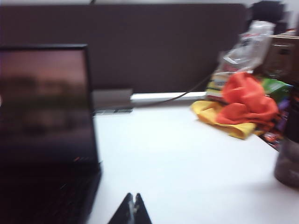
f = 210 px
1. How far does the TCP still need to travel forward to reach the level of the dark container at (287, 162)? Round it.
Estimated 24 cm.
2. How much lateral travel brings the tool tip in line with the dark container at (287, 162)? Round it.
Close to 26 cm to the right.
